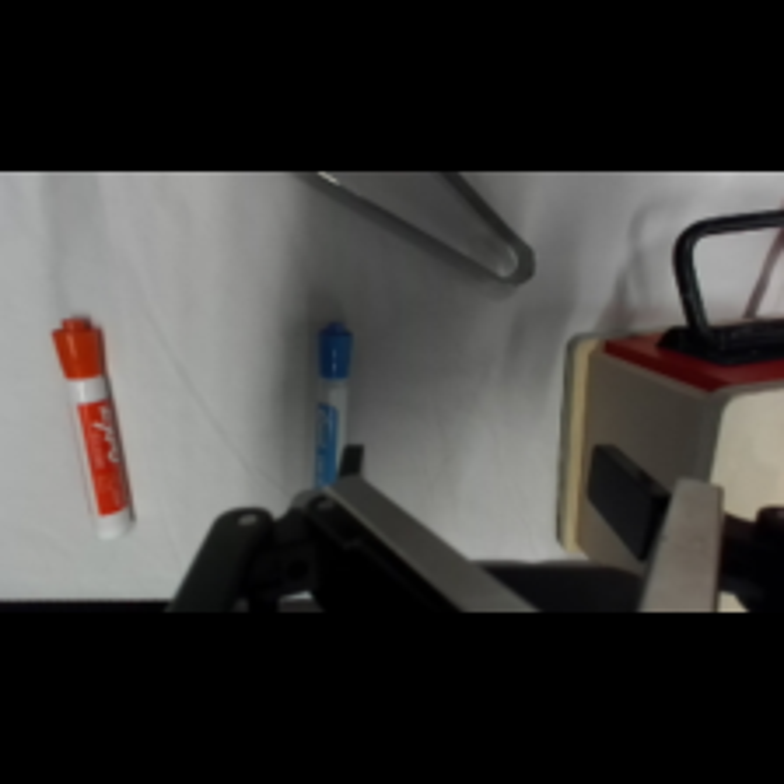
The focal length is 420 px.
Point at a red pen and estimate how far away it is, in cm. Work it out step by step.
Pixel: (96, 425)
Edge pixels: (75, 321), (113, 535)
Apparent size = √((113 - 75)² + (535 - 321)²) = 217 px
Real size ≈ 12.4 cm
Distance = focal length · real size / apparent size = 420 · 12.4 / 217 = 24.0 cm
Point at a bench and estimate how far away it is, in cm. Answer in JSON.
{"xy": [211, 264], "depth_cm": 21.6}
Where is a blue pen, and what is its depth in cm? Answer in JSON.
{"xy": [330, 400], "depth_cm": 23.6}
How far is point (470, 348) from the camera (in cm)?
25.1
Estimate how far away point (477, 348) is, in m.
0.252
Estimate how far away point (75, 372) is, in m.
0.216
